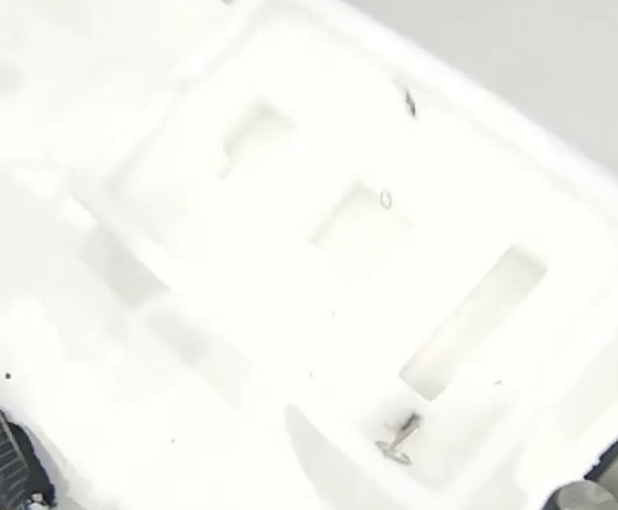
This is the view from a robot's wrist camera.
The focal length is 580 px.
[request] Work out how far the point at (303,323) is from the camera's viewpoint.
A: 0.18 m B: 0.32 m
[reply] B
[request] In the actual world, the point at (303,323) is how far from the point at (372,351)?
A: 0.06 m B: 0.04 m
[reply] B
[request] How long would a straight line from the point at (451,179) to the point at (516,189) be? A rough figure will do.
[reply] 0.03 m.
[request] Identify whichever of the point at (76,94) and the point at (171,426) lies farther from the camera.
A: the point at (171,426) B: the point at (76,94)
[reply] B
